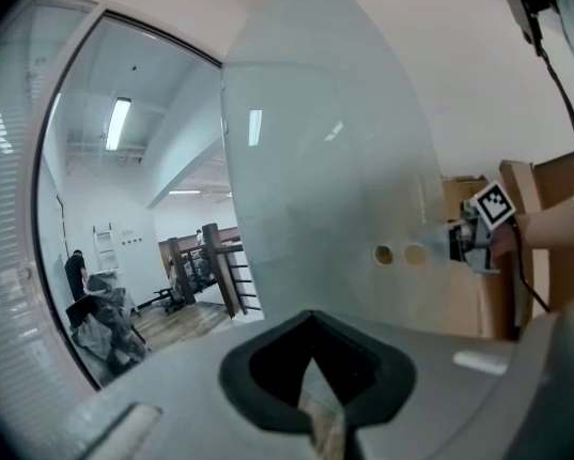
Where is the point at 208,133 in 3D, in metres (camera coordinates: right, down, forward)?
(-0.868, -1.050, 1.535)

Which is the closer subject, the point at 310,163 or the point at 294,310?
the point at 310,163

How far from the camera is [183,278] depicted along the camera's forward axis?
94.57 inches

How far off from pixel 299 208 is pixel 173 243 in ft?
8.990

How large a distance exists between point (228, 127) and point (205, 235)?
1.303m

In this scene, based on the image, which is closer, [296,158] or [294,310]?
[296,158]

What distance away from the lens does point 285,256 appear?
586 millimetres

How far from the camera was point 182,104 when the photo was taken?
1.726m

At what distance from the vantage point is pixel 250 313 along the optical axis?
66.87 inches

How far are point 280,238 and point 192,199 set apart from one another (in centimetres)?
372.9

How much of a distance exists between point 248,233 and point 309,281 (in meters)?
0.404

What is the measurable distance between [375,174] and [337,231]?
161 mm

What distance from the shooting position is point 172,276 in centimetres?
248.2

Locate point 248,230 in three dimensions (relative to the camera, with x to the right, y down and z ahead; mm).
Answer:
(-186, 2, 773)

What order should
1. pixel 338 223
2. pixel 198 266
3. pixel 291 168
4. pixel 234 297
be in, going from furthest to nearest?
pixel 198 266 > pixel 234 297 > pixel 291 168 > pixel 338 223

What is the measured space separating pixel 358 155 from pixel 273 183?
1.053 feet

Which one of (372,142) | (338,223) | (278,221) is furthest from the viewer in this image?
(278,221)

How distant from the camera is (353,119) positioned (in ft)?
0.905

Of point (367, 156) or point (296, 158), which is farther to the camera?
point (296, 158)

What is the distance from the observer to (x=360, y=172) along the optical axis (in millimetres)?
298

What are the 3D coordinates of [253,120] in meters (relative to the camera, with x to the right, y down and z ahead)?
(-0.138, -0.433, 0.564)

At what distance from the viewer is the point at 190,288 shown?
2457 millimetres

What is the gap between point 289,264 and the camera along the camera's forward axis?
581 millimetres
